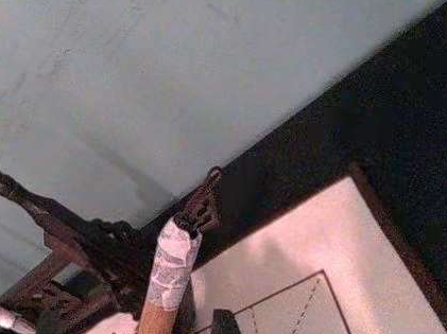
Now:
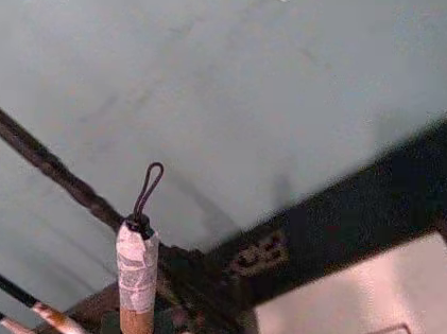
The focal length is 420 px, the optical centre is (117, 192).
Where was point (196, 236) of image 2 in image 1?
[132, 209]
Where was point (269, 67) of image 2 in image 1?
[177, 26]
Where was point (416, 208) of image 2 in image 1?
[331, 155]
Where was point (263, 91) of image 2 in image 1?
[175, 52]
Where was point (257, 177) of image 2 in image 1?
[183, 142]
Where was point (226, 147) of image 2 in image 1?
[147, 114]
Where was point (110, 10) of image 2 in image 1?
out of view
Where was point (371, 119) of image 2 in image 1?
[285, 71]
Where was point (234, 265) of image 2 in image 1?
hidden
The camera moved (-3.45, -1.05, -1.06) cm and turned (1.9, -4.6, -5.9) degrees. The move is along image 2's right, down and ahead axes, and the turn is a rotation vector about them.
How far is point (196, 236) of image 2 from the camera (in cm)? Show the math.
Match in image 1: (132, 209)
Lens distortion: small
With the camera's turn undone = (132, 209) rotated by (-1.9, 4.6, 5.9) degrees = (163, 226)
Disparity in x = 163 - 196 = -33 px
Pixels from centre = 163 - 117 = 46 px
Depth = (focal length × move right - pixels from centre × move ahead) / disparity = (420 × (-3.45) - 46 × (-1.06)) / (-33) = (-1449 - (-48.76)) / (-33) = -1400.24 / (-33) = 42.4 cm
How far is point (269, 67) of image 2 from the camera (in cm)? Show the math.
Match in image 1: (177, 26)
Lens distortion: small
With the camera's turn undone = (177, 26) rotated by (-1.9, 4.6, 5.9) degrees = (227, 48)
Disparity in x = 227 - 269 = -42 px
Pixels from centre = 227 - 117 = 110 px
Depth = (focal length × move right - pixels from centre × move ahead) / disparity = (420 × (-3.45) - 110 × (-1.06)) / (-42) = (-1449 - (-116.6)) / (-42) = -1332.4 / (-42) = 31.7 cm
